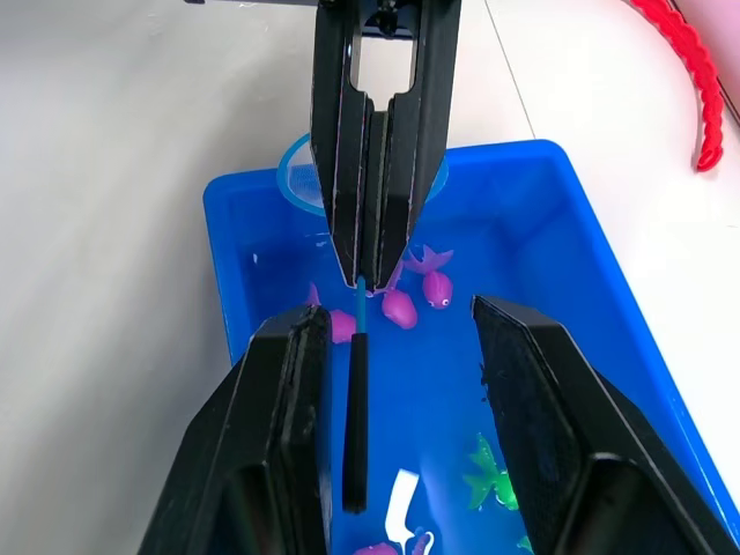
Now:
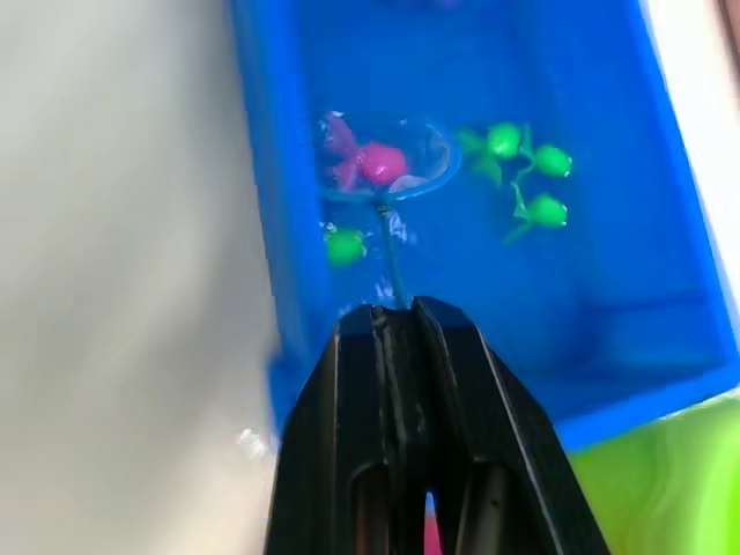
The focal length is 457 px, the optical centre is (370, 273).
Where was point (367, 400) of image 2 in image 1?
on the gripper
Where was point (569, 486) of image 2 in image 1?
on the gripper
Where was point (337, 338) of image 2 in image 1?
on the gripper
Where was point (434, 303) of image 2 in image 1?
on the gripper
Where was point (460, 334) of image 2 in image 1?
on the gripper
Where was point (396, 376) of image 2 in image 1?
on the gripper
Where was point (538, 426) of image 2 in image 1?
on the gripper
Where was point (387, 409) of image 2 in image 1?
on the gripper
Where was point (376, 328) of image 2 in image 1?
on the gripper
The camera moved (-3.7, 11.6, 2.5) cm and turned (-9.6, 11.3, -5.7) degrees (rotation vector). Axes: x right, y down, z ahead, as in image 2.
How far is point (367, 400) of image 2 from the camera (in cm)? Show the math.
Match in image 1: it moves with the camera, so can't triangulate
Estimated depth ≈ 6.1 cm
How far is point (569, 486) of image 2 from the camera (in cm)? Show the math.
Match in image 1: it moves with the camera, so can't triangulate
Estimated depth ≈ 5.7 cm
